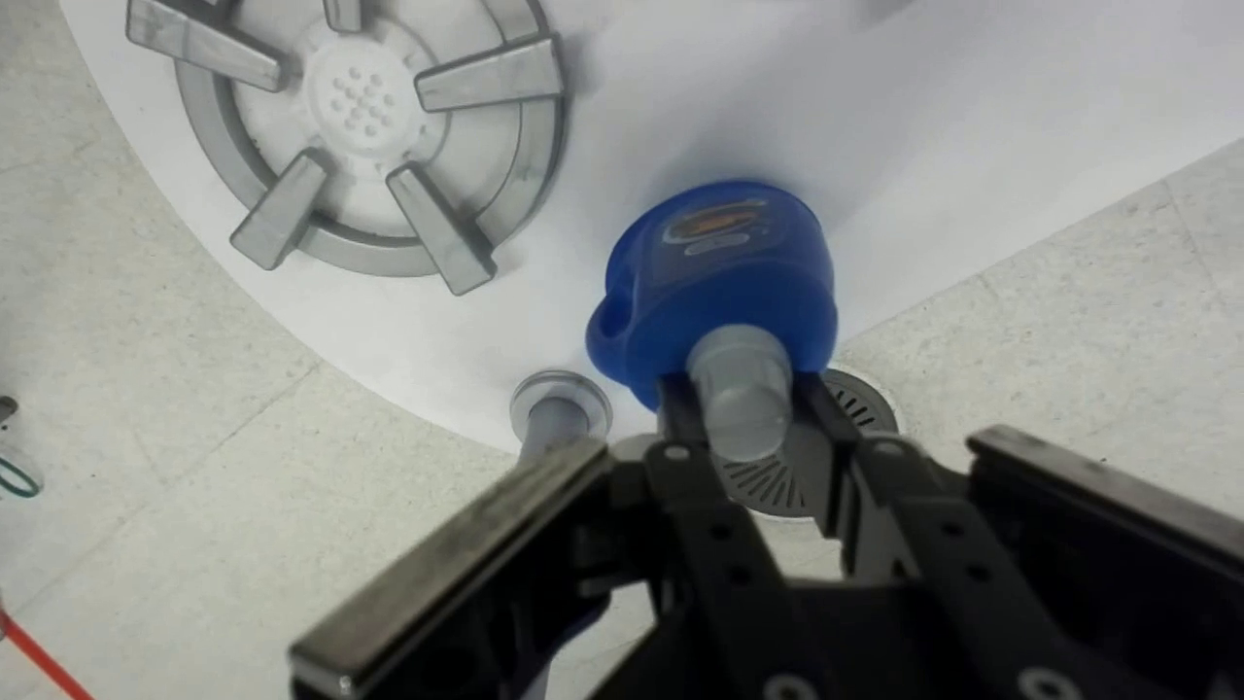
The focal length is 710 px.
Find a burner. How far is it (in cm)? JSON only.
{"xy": [408, 139], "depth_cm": 24.0}
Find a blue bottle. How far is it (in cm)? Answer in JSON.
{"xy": [714, 312], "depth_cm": 17.5}
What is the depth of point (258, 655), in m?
1.15
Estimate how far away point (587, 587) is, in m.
0.10
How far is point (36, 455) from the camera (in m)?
0.97
